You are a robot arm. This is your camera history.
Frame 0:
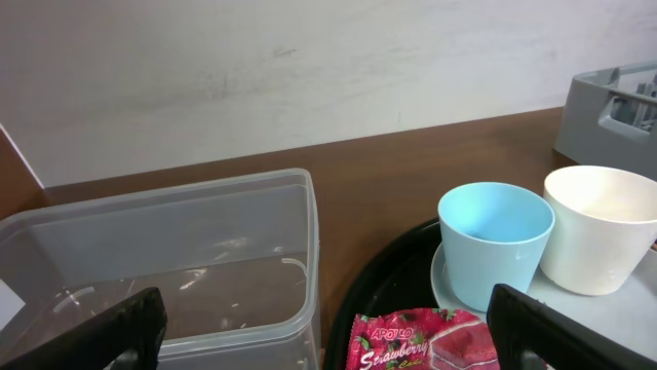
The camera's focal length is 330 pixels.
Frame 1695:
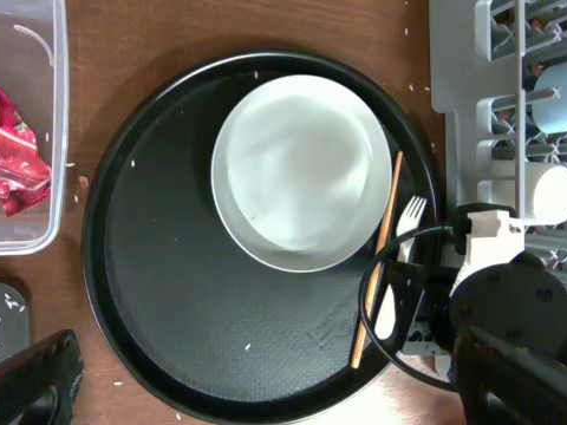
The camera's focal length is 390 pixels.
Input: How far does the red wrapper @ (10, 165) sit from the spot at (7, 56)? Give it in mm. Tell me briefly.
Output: Just about 86 millimeters.
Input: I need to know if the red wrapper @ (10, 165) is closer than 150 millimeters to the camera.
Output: No.
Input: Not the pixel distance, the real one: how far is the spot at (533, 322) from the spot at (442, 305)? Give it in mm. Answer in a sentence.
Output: It's about 115 millimeters.
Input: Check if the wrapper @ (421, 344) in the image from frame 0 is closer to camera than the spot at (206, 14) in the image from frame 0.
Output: Yes.
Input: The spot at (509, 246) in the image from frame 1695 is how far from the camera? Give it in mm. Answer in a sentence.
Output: I'd estimate 300 millimeters.
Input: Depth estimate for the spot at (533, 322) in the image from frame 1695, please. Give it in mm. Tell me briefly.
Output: Depth: 196 millimeters.
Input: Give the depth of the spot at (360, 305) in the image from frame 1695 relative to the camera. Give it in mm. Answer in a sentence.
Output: It's 416 millimeters away.
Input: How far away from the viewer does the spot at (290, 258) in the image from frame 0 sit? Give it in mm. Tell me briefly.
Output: Approximately 365 millimeters.
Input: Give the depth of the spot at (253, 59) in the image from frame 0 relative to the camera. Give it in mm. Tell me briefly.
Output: Approximately 549 millimeters.
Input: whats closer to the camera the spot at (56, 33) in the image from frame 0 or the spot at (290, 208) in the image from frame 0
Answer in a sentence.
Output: The spot at (290, 208) in the image from frame 0 is nearer the lens.
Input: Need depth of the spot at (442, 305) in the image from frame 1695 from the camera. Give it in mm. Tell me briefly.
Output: 309 millimeters, roughly.
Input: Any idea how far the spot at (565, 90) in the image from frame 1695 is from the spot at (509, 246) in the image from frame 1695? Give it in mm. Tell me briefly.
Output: Around 224 millimeters.
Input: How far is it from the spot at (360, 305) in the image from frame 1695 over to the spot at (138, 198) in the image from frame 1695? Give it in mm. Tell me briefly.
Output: Best guess: 252 millimeters.
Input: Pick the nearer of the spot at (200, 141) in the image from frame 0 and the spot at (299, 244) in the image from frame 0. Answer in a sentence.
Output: The closer one is the spot at (299, 244) in the image from frame 0.
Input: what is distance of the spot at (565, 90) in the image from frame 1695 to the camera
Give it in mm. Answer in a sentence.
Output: The depth is 409 millimeters.
